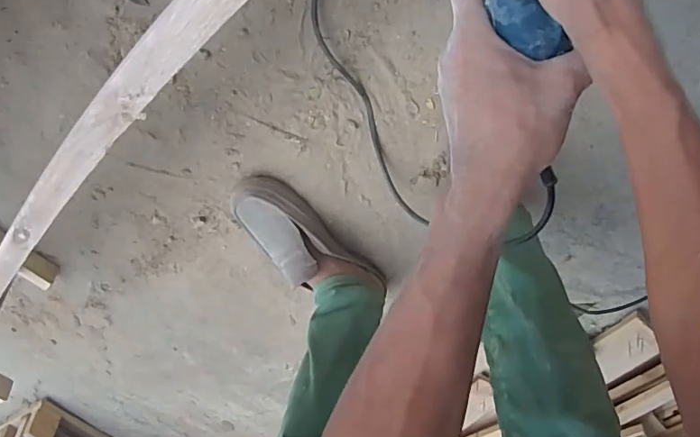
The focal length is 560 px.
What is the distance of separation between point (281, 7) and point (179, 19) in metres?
0.193

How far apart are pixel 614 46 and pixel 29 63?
693 millimetres

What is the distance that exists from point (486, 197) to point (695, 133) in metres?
0.114

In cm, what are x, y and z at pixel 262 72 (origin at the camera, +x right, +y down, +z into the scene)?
(-10.5, -17.0, 63.2)

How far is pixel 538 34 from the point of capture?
0.278 m

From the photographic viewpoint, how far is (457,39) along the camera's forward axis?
0.967ft

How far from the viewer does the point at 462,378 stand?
0.996 feet

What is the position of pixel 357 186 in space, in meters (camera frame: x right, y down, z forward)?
(0.010, -0.043, 0.737)

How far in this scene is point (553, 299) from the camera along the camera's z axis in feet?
1.639

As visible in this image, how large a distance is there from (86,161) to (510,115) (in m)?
0.431

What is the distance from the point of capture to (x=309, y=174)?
0.736 m

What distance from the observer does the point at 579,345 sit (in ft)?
1.519

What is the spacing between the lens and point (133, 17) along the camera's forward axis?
589 mm

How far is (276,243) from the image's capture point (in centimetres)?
75.1

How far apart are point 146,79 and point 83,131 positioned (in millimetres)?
104

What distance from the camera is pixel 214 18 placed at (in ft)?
1.314

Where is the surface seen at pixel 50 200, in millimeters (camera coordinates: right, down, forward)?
(-349, -13, 580)
